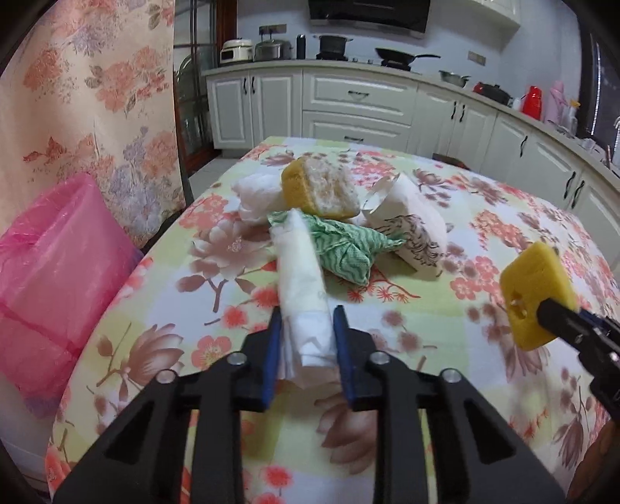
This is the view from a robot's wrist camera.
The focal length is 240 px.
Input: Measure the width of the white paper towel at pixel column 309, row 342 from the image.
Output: 2.2 cm.
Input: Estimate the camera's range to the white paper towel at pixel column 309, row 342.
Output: 9.4 cm.
